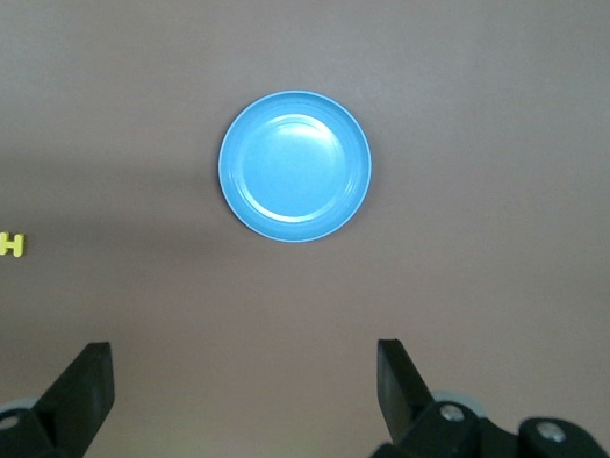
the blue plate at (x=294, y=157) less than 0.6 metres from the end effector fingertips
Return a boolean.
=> True
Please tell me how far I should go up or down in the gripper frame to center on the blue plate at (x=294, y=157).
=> 0.043 metres up
